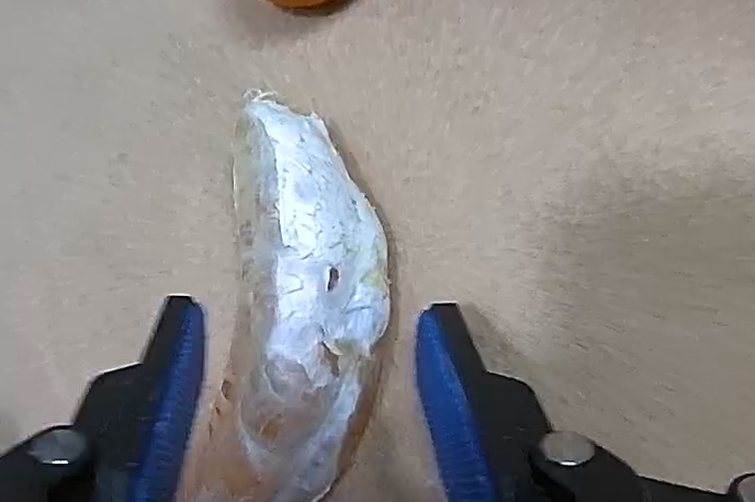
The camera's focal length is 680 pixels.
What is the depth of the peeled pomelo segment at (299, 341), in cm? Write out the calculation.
Actual size ~ 2.7 cm
Endpoints: (233, 331), (376, 354)
Size in the image = sqrt((376 - 233)**2 + (354 - 331)**2) = 145 px
Distance = focal length * actual size / size in the image = 680 * 2.7 / 145 = 12.7 cm
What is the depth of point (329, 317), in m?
0.12
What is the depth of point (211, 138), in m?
0.17
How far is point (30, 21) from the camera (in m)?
0.23
